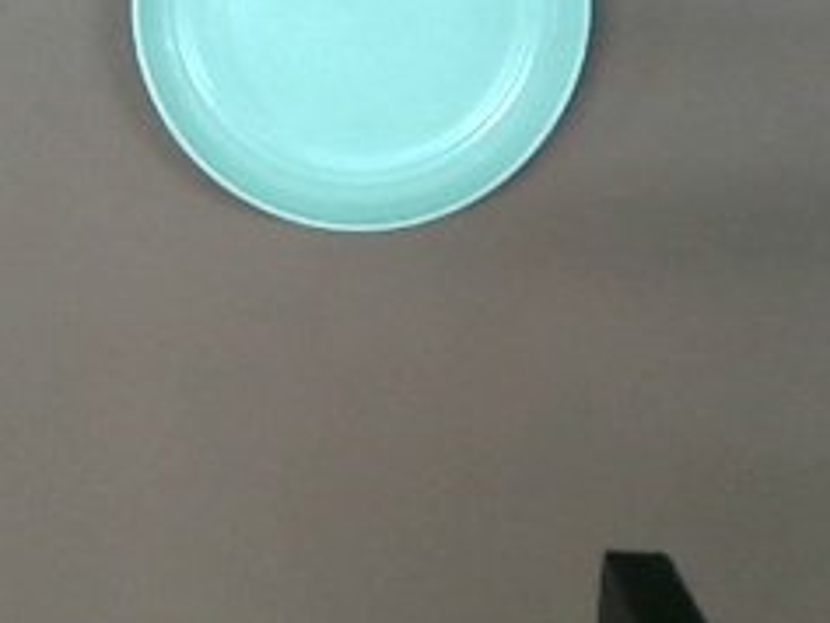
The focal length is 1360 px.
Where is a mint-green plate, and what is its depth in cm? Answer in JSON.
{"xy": [358, 5], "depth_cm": 60.9}
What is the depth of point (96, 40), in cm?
62.2
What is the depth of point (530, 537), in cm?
66.4
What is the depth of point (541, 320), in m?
0.64
